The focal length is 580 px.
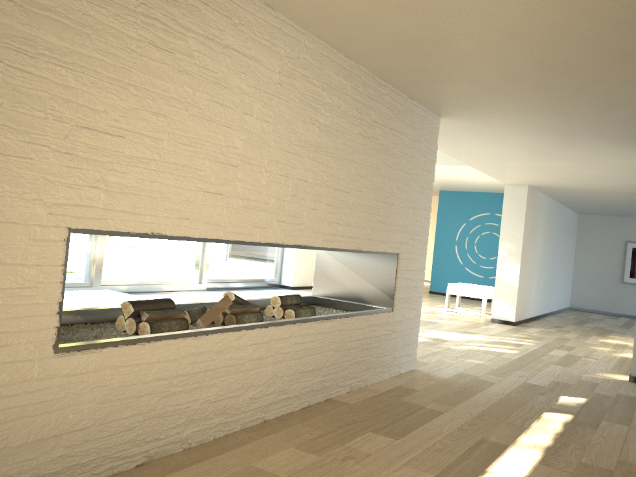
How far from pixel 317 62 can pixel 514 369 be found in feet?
10.5

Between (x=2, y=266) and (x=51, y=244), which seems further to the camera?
(x=51, y=244)

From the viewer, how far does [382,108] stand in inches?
143

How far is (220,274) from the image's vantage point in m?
8.84

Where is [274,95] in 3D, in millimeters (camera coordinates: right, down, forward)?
(-203, -672, 2710)

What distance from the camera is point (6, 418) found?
175 centimetres

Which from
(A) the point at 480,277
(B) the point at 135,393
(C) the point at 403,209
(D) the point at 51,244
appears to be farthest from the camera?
(A) the point at 480,277

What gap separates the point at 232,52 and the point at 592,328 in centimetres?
787

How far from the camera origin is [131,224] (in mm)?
2074

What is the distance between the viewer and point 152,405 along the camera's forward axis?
7.32 feet

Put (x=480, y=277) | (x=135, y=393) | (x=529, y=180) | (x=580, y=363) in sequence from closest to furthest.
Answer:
1. (x=135, y=393)
2. (x=580, y=363)
3. (x=529, y=180)
4. (x=480, y=277)

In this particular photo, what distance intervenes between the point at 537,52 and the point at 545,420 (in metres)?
2.07

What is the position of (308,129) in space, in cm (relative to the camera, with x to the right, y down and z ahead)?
(-5, -56, 296)

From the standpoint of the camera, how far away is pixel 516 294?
795 centimetres

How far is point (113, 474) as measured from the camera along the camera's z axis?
6.92ft

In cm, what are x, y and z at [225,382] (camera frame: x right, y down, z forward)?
(-41, 64, 258)

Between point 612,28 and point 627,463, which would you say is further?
point 627,463

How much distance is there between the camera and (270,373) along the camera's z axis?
286 cm

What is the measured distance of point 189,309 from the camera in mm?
3259

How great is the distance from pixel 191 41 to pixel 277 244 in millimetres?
1037

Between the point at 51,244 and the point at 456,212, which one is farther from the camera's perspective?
the point at 456,212

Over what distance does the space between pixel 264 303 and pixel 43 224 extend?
217cm

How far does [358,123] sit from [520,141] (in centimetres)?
230
